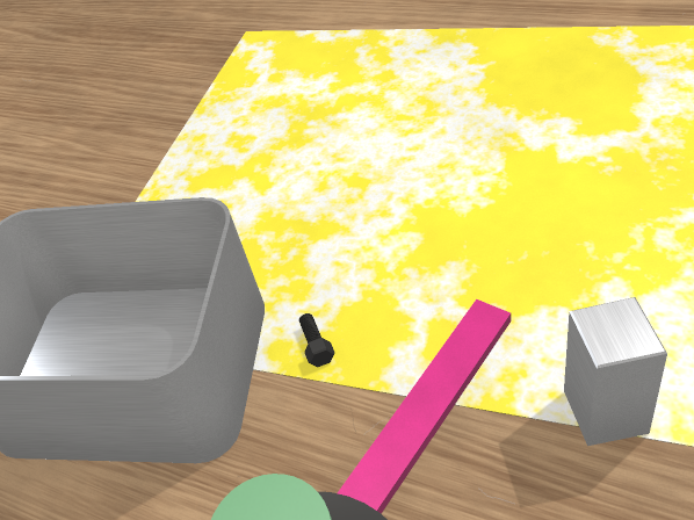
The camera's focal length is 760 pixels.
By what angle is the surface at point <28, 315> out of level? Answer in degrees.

90 degrees

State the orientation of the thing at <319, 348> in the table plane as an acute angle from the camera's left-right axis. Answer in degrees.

71 degrees

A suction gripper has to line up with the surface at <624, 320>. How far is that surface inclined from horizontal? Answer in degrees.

0 degrees

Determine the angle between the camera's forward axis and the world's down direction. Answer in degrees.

44 degrees

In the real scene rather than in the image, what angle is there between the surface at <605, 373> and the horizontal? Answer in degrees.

90 degrees

